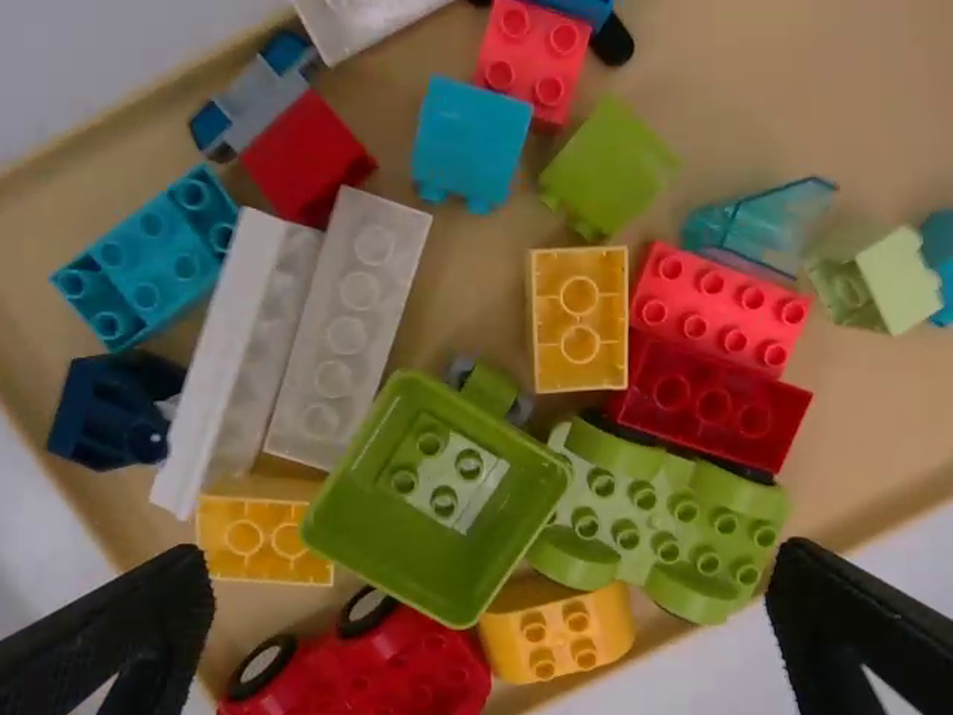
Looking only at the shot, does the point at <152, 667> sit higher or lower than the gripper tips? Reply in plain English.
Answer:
The point at <152, 667> is lower in the shot.
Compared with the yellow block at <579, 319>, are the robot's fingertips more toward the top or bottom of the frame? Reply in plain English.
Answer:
The robot's fingertips are nearer the bottom of the frame than the yellow block at <579, 319>.
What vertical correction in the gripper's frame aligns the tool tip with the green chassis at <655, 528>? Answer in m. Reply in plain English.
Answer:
The gripper's vertical error to the green chassis at <655, 528>, expressed in its own frame, is 0.072 m down.
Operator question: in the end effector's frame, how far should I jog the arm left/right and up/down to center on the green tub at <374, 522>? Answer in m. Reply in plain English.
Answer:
To center the green tub at <374, 522> on the tool axis, the gripper moves 0.037 m left and 0.053 m down.
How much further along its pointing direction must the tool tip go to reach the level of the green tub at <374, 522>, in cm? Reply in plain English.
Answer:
Along the gripper's pointing direction, the green tub at <374, 522> lies ahead of the fingertips by 7.3 cm.
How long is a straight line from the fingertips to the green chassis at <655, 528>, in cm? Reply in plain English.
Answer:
The separation between the fingertips and the green chassis at <655, 528> measures 13.0 cm.
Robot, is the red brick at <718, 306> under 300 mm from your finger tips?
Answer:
yes
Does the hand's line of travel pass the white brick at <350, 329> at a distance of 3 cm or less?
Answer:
no
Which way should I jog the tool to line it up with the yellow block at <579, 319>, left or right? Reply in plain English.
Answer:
With respect to the fingers, the yellow block at <579, 319> is located on the right.
